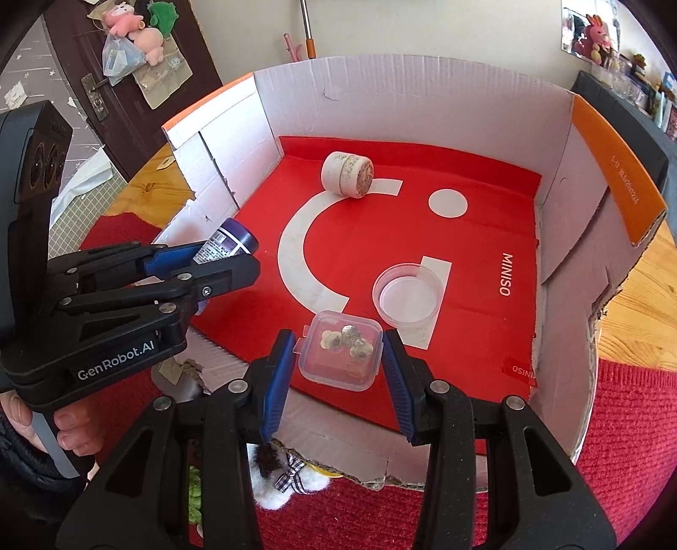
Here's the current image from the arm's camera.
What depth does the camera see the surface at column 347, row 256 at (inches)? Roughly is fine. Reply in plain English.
The depth is 7 inches.

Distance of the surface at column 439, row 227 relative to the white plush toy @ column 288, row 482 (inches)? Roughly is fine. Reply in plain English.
My estimate is 7 inches.

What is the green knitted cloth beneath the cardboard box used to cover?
The cloth is red, not green; it covers a wooden table.

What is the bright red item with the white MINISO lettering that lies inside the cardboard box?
A MINISO bag

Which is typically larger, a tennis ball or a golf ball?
A tennis ball

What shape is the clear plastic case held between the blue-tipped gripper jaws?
It is roughly square with rounded corners.

